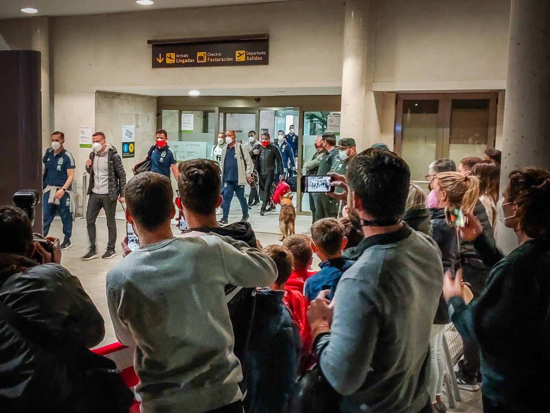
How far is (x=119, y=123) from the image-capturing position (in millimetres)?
12750

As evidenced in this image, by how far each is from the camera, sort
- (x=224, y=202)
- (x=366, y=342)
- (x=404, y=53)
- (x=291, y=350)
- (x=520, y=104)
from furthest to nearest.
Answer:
(x=224, y=202) → (x=404, y=53) → (x=520, y=104) → (x=291, y=350) → (x=366, y=342)

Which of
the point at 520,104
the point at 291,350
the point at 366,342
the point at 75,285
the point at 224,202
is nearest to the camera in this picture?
the point at 366,342

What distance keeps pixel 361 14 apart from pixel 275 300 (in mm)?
7682

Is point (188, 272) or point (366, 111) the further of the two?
point (366, 111)

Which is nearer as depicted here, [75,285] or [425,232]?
[75,285]

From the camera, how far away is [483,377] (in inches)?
92.4

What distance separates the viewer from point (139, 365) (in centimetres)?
209

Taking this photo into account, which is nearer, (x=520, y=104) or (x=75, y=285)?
(x=75, y=285)

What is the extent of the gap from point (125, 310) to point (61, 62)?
11.5 metres

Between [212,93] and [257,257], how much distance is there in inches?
415

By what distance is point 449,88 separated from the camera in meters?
8.98

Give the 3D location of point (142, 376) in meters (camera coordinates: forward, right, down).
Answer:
(2.09, -0.48, 0.61)

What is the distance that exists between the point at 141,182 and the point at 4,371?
0.82 meters

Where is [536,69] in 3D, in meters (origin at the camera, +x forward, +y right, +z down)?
(4.09, 1.85, -0.97)

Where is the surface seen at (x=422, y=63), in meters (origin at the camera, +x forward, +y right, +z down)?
(9.12, 2.32, -2.25)

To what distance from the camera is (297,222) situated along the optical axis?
11.7m

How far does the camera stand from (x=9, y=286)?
2.03 metres

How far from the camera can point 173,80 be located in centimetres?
1128

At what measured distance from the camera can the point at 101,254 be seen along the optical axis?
871 cm

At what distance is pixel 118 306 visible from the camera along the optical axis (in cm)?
204

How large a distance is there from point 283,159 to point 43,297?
12.0 meters

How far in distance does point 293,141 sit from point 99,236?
17.8ft
